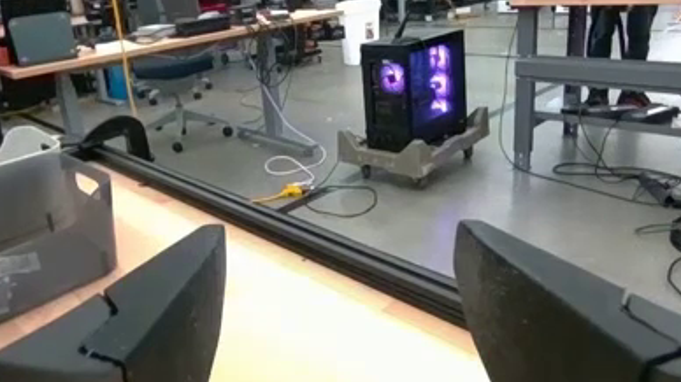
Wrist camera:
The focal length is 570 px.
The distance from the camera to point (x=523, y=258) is 9.0cm.
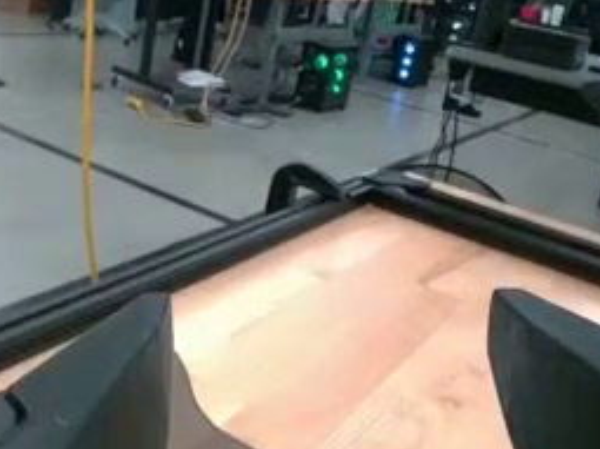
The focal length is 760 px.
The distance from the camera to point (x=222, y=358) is 48.9cm.
